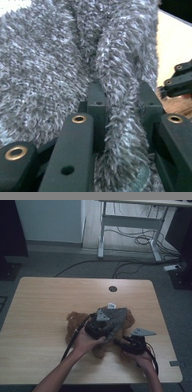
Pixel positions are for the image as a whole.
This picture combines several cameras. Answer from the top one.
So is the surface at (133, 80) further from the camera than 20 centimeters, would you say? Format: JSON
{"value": false}

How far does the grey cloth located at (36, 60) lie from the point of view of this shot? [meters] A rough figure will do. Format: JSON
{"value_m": 0.16}

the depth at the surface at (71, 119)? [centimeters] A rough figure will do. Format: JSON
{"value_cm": 8}

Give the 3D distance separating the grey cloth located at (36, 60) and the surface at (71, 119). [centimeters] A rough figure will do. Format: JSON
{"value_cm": 10}

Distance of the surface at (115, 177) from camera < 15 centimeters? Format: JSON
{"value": true}

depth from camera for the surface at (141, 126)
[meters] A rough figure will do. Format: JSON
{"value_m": 0.09}

